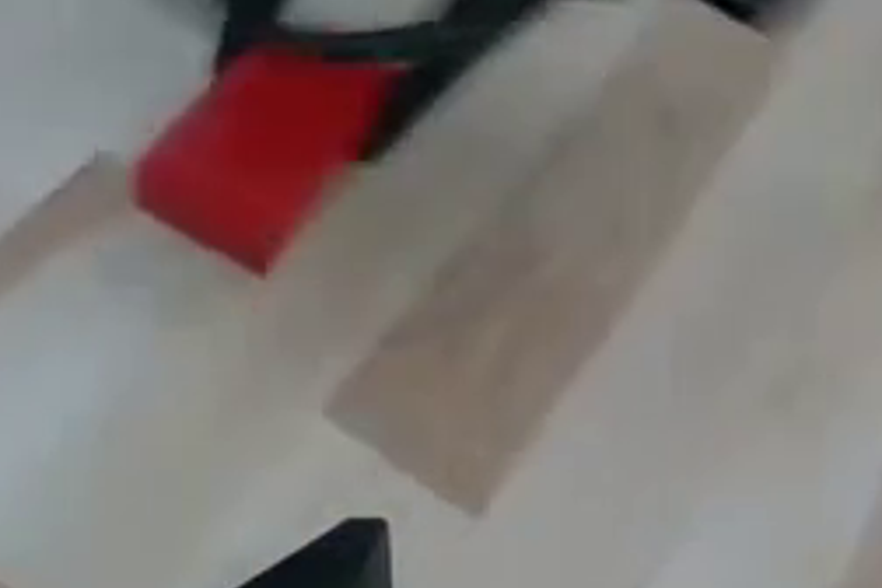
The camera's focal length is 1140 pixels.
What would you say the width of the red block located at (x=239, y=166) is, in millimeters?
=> 34 mm
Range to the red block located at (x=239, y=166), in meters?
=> 0.25 m
